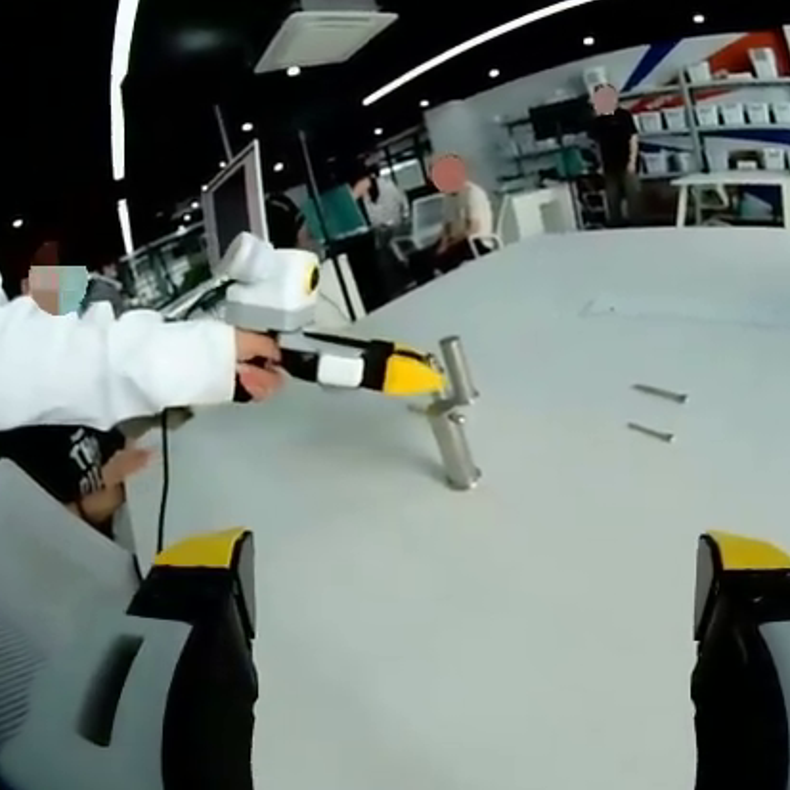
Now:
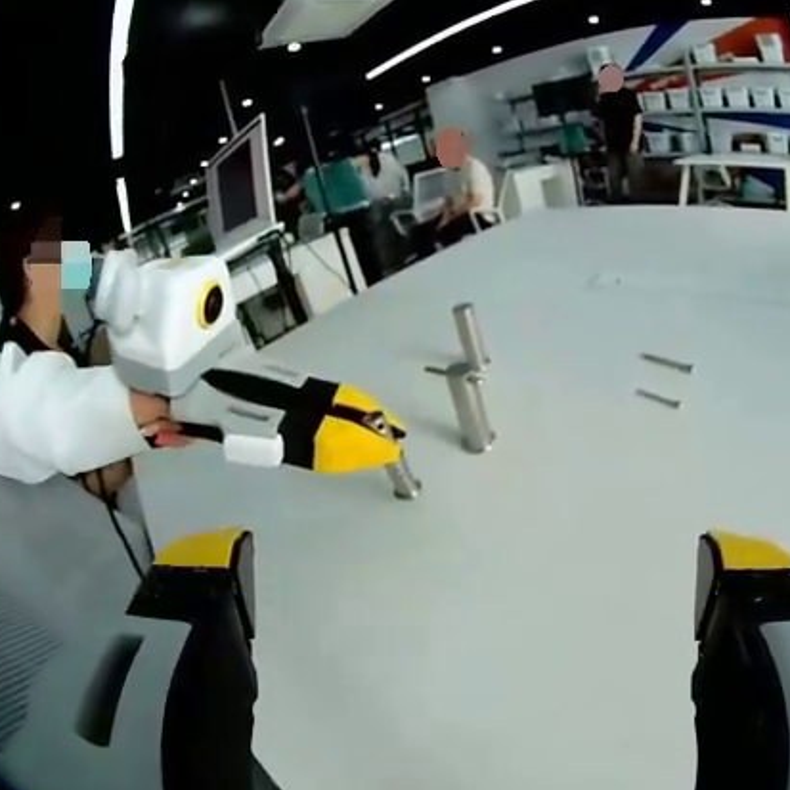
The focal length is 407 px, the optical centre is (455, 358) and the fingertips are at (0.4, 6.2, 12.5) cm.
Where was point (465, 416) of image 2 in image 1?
[449, 453]
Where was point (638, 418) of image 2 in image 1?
[628, 450]
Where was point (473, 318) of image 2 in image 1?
[460, 351]
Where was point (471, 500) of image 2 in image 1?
[458, 533]
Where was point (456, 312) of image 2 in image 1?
[443, 345]
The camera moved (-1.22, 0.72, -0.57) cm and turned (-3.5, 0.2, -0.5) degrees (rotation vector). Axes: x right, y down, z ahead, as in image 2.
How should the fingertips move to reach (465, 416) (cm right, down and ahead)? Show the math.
In image 1: (449, 453)
Lens distortion: small
With the camera's turn undone = (449, 453) rotated by (3.5, -0.2, 0.5) degrees = (447, 427)
Parallax in x = 447 - 465 = -18 px
Pixels from centre = 447 - 455 = -8 px
Depth = (focal length * move right - pixels from centre * move ahead) / parallax = (407 * (-1.22) - (-8) * (-0.57)) / (-18) = (-496.54 - 4.56) / (-18) = -501.1 / (-18) = 27.8 cm
Right of the camera = (x - centre x) * depth / focal length = (465 - 455) * 27.8 / 407 = 0.7 cm
Down from the camera = (y - centre y) * depth / focal length = (416 - 358) * 27.8 / 407 = 4.0 cm
Offset = (right, down, depth) - fingertips = (0.7, 4.0, 27.8) - (0.4, 6.2, 12.5) = (0.3, -2.2, 15.3) cm
Would closing now pinch that exact spot? no
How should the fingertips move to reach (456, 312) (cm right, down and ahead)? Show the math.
In image 1: (443, 345)
Lens distortion: small
With the camera's turn undone = (443, 345) rotated by (3.5, -0.2, 0.5) degrees = (442, 320)
Parallax in x = 442 - 456 = -14 px
Pixels from centre = 442 - 455 = -13 px
Depth = (focal length * move right - pixels from centre * move ahead) / parallax = (407 * (-1.22) - (-13) * (-0.57)) / (-14) = (-496.54 - 7.41) / (-14) = -503.95 / (-14) = 36.0 cm
Right of the camera = (x - centre x) * depth / focal length = (456 - 455) * 36.0 / 407 = 0.1 cm
Down from the camera = (y - centre y) * depth / focal length = (312 - 358) * 36.0 / 407 = -4.1 cm
Offset = (right, down, depth) - fingertips = (0.1, -4.1, 36.0) - (0.4, 6.2, 12.5) = (-0.3, -10.3, 23.5) cm
Would closing now pinch that exact spot? no
